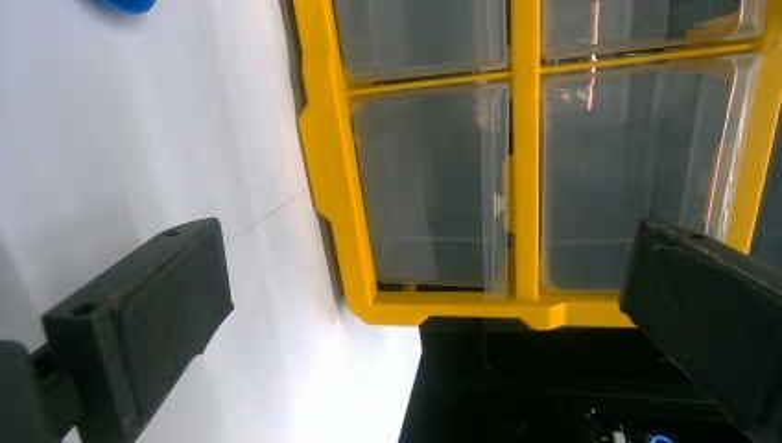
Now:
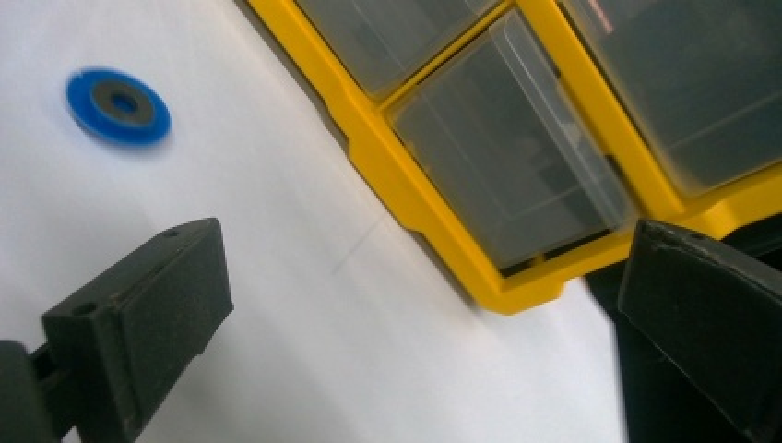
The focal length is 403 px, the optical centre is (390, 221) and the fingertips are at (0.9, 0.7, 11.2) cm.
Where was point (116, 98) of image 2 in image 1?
out of view
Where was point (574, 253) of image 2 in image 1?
[442, 295]
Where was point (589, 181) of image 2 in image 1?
[488, 244]
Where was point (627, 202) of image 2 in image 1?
[505, 273]
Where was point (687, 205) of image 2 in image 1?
[540, 296]
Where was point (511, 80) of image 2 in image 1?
[473, 136]
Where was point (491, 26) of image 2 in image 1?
[484, 86]
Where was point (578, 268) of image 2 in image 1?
[439, 309]
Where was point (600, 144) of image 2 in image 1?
[510, 223]
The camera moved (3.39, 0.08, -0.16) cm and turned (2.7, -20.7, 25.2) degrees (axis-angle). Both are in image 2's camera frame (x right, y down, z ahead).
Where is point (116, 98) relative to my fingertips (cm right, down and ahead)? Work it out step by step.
Same point in image 1: out of view, so can't triangulate
Depth ≈ 12.8 cm
Right of the camera = (x - centre x) · depth / focal length = (116 - 390) · 12.8 / 403 = -8.7 cm
Down from the camera = (y - centre y) · depth / focal length = (98 - 221) · 12.8 / 403 = -3.9 cm
From the fingertips = (right, down, depth) - fingertips = (-8.7, -3.9, 12.8) - (0.9, 0.7, 11.2) = (-9.6, -4.6, 1.6) cm
Between the fingers? no
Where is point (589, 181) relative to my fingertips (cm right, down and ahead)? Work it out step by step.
Same point in image 1: (488, 244)
Lens distortion: small
With the camera's turn undone = (488, 244) rotated by (-2.7, 20.7, -25.2) degrees = (666, 181)
Disparity in x = 666 - 589 = 77 px
Pixels from centre = 666 - 390 = 276 px
Depth = (focal length · move right - pixels from centre · move ahead) / disparity = (403 · 3.39 - 276 · (-0.16)) / 77 = (1366.17 - (-44.16)) / 77 = 1410.33 / 77 = 18.3 cm
Right of the camera = (x - centre x) · depth / focal length = (589 - 390) · 18.3 / 403 = 9.0 cm
Down from the camera = (y - centre y) · depth / focal length = (181 - 221) · 18.3 / 403 = -1.8 cm
From the fingertips = (right, down, depth) - fingertips = (9.0, -1.8, 18.3) - (0.9, 0.7, 11.2) = (8.1, -2.5, 7.1) cm
Between the fingers? no
